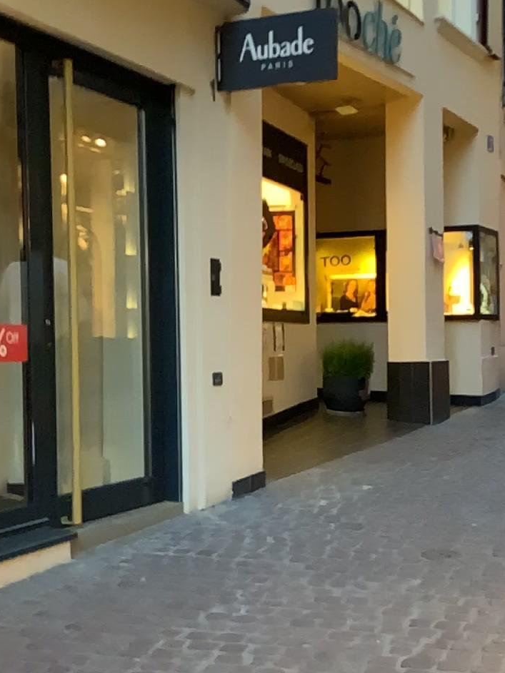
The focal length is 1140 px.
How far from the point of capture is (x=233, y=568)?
4.93 metres

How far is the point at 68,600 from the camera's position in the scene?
4.49 meters

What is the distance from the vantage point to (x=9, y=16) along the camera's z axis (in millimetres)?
4764

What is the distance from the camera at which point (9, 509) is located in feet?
16.6
